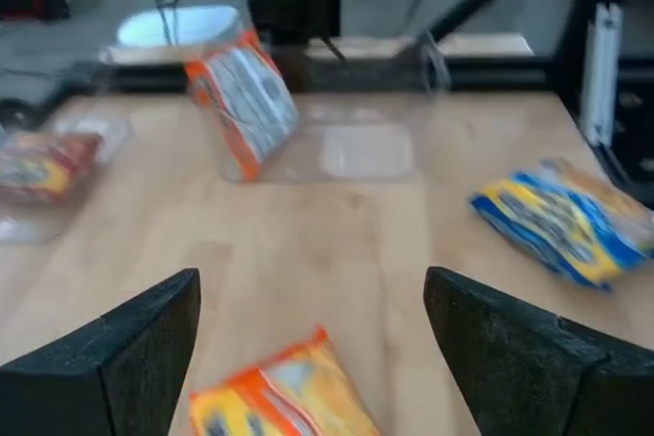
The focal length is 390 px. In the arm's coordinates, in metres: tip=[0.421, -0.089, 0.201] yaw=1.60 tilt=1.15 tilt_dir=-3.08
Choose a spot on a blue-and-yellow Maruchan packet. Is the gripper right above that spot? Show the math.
Blue-and-yellow Maruchan packet: at (587, 230)
Spot straight below the gripper: below the image
Gap right in the image ≈ 0.234 m
Gap up in the image ≈ 0.160 m
Image right, in the arm's axes = (cos(yaw), sin(yaw)) = (cos(1.60), sin(1.60)) = (-0.029, 1.000)
Image up, in the arm's axes = (-sin(yaw), cos(yaw)) = (-1.000, -0.029)
Move = gap right · image right + gap up · image up = 0.234 · (-0.029, 1.000) + 0.160 · (-1.000, -0.029) = (-0.167, 0.229) m
New position = tip + move = (0.421, -0.089) + (-0.167, 0.229) = (0.254, 0.140) m
Distance to move = √((-0.167)² + 0.229²) = 0.283 m
Lined up (within 0.02 m)? 0.283 ≥ 0.02, so no
